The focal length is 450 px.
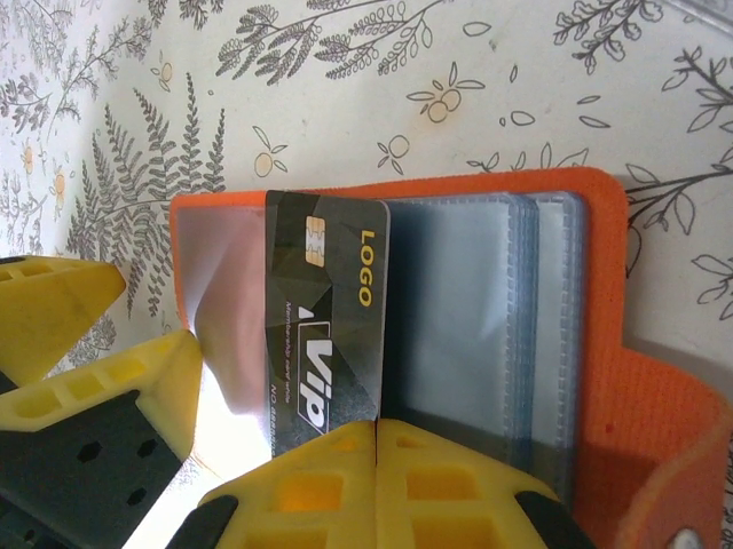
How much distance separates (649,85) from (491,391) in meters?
0.061

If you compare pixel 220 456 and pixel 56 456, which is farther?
pixel 220 456

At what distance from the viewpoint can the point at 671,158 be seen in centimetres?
7.7

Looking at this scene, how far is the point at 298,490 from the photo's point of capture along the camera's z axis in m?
0.071

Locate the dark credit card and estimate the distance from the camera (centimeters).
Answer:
(326, 320), 9.7 centimeters

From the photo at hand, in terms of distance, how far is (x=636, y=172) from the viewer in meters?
0.080

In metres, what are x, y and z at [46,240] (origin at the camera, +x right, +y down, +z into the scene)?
(-0.198, -0.020, 0.270)

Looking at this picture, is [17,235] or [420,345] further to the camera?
[17,235]

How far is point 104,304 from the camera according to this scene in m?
0.200

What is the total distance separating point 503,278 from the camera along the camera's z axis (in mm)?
75

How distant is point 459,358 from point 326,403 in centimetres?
3.5

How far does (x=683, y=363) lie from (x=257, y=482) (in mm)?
74

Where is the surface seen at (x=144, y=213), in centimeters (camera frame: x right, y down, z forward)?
(-9.8, -2.6, 19.3)

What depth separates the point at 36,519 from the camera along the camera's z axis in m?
0.117

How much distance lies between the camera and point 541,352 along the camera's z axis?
0.075 meters

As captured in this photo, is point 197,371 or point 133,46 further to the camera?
point 133,46

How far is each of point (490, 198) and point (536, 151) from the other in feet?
0.080

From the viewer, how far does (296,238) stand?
0.102 meters

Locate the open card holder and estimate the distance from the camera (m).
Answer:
(641, 389), 0.070 m
